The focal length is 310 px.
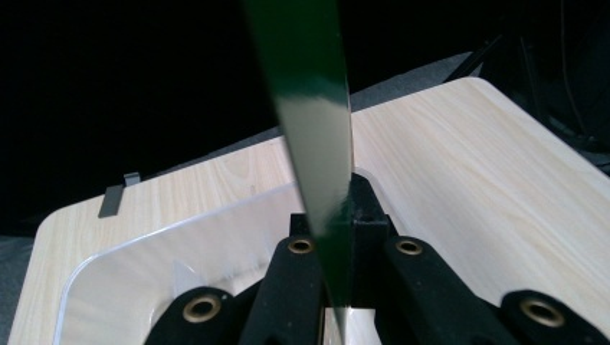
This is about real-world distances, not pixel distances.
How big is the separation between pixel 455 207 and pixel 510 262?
0.221 feet

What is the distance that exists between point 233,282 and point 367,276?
0.809ft

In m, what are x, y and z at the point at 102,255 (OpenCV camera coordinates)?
(-0.148, 0.061, 0.228)

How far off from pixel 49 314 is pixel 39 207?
0.913 meters

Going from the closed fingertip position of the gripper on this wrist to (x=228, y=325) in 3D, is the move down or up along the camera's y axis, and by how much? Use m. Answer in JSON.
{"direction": "down", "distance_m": 0.020}

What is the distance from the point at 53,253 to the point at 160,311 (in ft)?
0.515

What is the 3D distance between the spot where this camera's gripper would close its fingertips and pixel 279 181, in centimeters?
25.7

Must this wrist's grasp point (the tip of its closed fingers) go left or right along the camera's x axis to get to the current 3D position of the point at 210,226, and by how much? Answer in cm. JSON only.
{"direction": "left", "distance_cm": 8.3}

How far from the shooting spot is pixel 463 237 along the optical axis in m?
0.298

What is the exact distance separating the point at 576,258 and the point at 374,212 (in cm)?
30.3

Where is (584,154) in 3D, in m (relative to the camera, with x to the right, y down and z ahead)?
(0.991, -0.063, 1.098)

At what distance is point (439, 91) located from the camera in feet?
1.412

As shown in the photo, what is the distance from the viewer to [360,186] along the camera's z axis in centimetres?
9.7

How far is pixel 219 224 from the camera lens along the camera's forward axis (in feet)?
0.820

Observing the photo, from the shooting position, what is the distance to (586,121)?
1045 millimetres

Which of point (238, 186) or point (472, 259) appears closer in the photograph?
point (472, 259)

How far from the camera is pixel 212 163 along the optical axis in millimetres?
397

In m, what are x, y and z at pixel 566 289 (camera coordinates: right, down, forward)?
(0.219, 0.098, 0.260)

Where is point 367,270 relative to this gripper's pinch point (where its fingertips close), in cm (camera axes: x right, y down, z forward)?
(0.7, 1.8, -3.4)

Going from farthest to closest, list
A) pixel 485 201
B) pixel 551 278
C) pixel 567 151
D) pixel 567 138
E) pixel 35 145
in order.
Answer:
pixel 567 138 → pixel 35 145 → pixel 567 151 → pixel 485 201 → pixel 551 278

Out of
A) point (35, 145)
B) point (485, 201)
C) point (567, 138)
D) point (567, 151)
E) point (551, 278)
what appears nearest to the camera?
point (551, 278)

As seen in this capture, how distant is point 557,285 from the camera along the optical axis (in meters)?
0.263

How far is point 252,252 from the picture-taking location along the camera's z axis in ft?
0.948

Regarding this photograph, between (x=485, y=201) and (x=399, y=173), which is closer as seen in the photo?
(x=485, y=201)

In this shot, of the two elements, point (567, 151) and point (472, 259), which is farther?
point (567, 151)

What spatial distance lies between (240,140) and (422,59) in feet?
2.589

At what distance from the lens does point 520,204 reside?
0.313 meters
